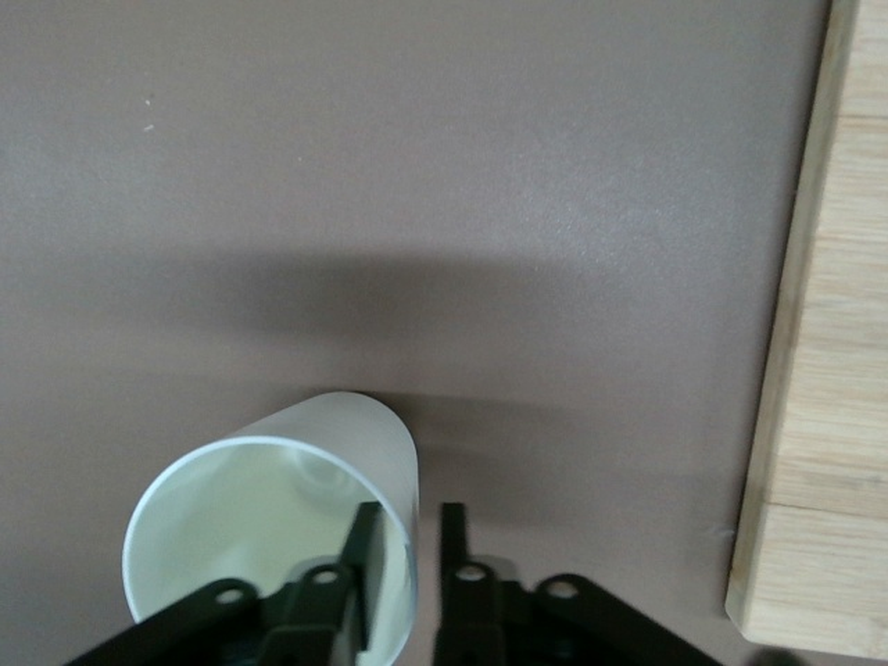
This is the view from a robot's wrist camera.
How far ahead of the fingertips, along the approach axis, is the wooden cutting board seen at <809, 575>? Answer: 1.2 inches
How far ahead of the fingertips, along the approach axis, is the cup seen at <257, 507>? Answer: 1.0 inches
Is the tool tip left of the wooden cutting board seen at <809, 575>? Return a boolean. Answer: true
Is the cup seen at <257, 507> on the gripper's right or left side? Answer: left
